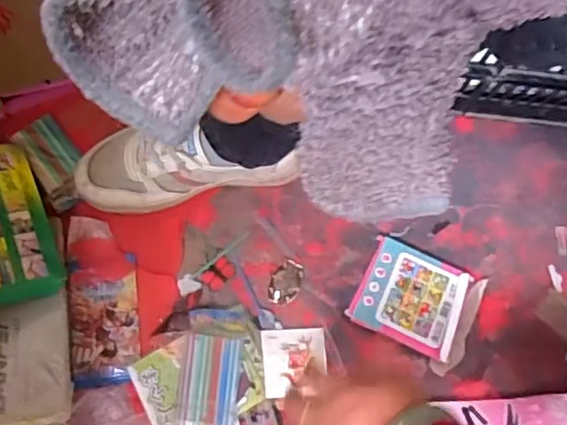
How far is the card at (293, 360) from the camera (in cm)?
58.4
